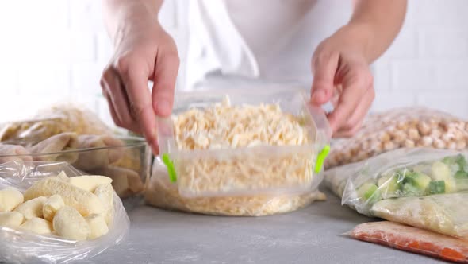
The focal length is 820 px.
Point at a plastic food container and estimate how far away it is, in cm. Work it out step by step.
Location: (251, 158)
Edges: (161, 157), (326, 144)
Span in pixels = √((326 − 161)² + (157 − 144)²) = 166 px
True span ≈ 17.5 cm
Distance from the camera = focal length × true span ÷ span in pixels = 820 × 17.5 ÷ 166 = 86.4 cm
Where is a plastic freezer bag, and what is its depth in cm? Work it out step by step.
Location: (222, 204)
Edges: (146, 192), (324, 199)
Span in pixels = √((324 − 146)² + (199 − 192)²) = 178 px
True span ≈ 20.7 cm
Distance from the camera = focal length × true span ÷ span in pixels = 820 × 20.7 ÷ 178 = 95.4 cm
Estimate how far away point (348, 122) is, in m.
0.985
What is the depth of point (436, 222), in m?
0.814
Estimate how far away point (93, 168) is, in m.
0.923
